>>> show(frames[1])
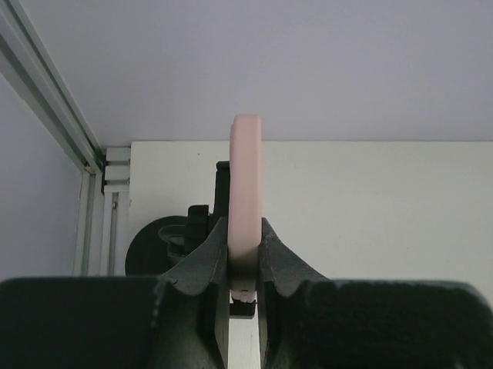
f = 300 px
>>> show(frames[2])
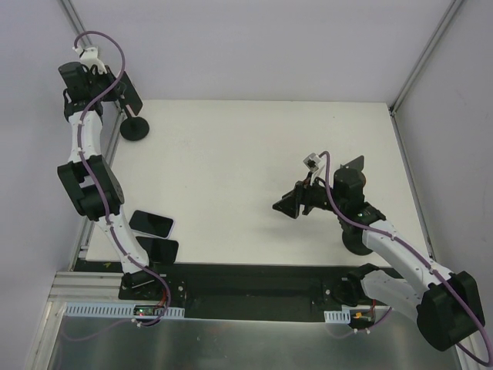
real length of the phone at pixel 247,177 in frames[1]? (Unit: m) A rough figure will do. 0.08 m
